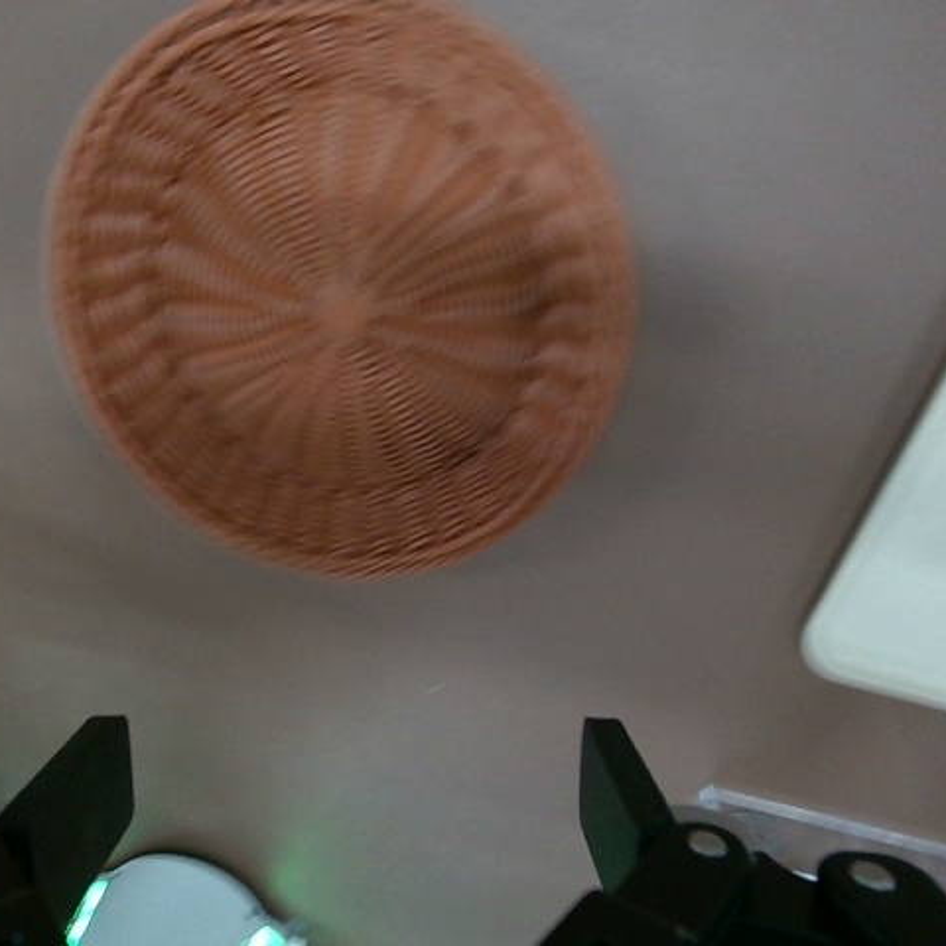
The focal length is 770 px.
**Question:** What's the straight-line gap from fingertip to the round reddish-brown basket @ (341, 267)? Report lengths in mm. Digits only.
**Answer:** 303

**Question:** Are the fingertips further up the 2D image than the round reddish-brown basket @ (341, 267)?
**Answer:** no

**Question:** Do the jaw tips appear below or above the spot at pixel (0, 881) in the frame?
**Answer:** above

